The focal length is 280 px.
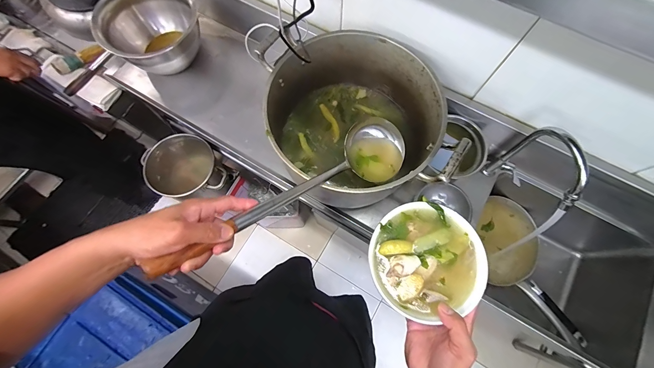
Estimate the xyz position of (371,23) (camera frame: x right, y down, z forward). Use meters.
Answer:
(0.118, -0.426, 0.731)

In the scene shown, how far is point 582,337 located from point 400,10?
108.5cm

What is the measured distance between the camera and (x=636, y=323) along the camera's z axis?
2.405 ft

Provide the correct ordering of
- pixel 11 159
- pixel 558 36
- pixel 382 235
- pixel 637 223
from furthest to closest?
pixel 11 159 > pixel 637 223 > pixel 558 36 > pixel 382 235

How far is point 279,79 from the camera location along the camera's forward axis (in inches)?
24.65

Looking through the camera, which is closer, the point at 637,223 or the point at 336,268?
the point at 637,223

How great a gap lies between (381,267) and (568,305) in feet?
3.189

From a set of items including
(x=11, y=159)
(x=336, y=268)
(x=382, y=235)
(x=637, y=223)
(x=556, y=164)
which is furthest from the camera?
(x=336, y=268)

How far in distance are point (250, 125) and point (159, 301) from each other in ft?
2.589

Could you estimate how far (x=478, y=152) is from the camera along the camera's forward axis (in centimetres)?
71.6

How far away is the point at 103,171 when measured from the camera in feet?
5.595

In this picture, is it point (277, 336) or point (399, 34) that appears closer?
point (277, 336)

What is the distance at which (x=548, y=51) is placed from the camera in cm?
58.4

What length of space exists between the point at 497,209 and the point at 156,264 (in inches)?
40.48

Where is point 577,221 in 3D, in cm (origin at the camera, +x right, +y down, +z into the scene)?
(93.7, 14.2, 102.9)

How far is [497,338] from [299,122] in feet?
6.002

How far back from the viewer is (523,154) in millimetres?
799

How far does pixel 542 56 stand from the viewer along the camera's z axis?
59.7 cm

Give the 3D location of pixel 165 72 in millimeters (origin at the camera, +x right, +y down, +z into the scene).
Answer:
(-520, -359, 886)

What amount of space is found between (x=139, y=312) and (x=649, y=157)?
1520 millimetres

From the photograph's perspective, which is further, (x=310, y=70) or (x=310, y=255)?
(x=310, y=255)

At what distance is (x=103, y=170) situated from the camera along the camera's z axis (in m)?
1.702

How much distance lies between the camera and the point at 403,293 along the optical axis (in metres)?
0.401
